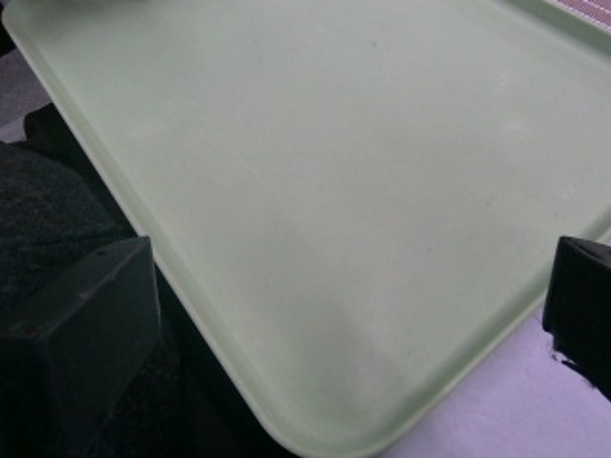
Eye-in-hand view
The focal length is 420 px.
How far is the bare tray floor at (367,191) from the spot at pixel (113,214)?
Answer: 13.6 cm.
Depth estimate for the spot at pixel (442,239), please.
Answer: 18.9 cm.
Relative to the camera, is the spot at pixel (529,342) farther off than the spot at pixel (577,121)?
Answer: No.
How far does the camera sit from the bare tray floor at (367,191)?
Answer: 20.5 cm.
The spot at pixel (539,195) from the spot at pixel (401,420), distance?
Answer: 12.4 cm.
